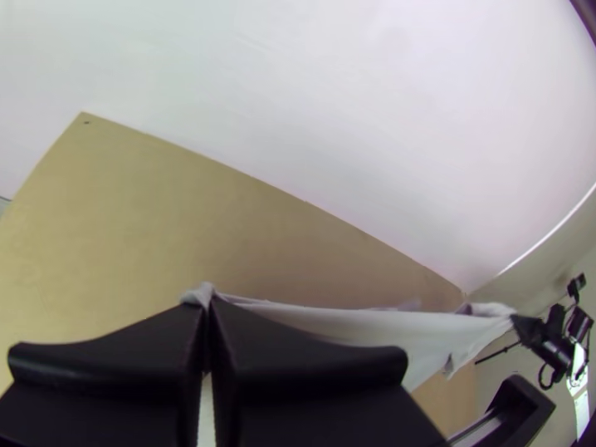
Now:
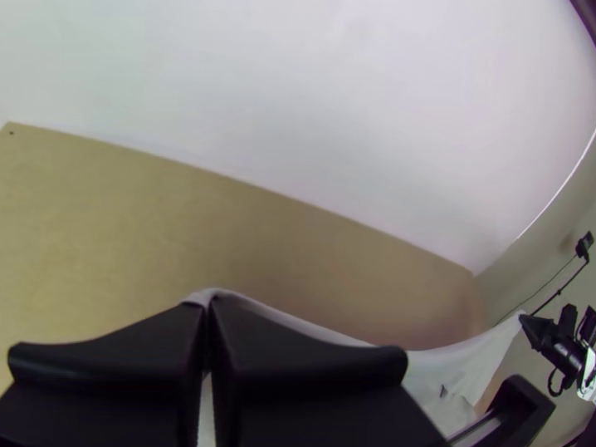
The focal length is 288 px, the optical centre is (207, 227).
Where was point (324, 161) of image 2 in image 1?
[340, 179]
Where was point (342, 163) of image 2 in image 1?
[354, 182]
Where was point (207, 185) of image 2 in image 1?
[247, 187]
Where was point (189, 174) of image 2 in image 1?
[234, 177]
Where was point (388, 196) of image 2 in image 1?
[390, 213]
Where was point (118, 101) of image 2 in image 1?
[185, 111]
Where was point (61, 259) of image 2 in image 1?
[138, 233]
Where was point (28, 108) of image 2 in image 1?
[104, 103]
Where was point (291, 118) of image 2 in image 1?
[319, 143]
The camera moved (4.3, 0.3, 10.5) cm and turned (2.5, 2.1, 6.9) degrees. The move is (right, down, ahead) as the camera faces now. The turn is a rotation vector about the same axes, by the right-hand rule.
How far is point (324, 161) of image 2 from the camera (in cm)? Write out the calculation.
Match in image 1: (340, 179)
Lens distortion: too large to triangulate
Depth by eye ≈ 40.4 cm
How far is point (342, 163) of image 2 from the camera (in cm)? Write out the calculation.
Match in image 1: (354, 182)
Lens distortion: too large to triangulate
Depth by eye ≈ 40.3 cm
